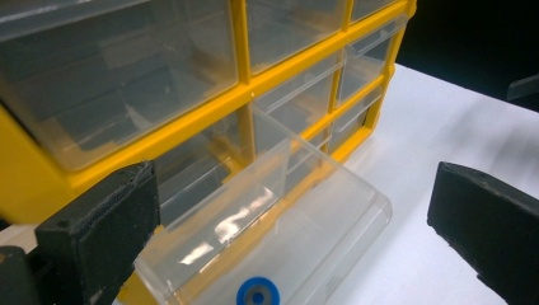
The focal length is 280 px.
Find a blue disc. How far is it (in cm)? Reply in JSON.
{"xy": [257, 292], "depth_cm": 18.6}
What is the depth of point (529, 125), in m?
0.478
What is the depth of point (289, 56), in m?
0.217
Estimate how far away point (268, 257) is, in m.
0.328
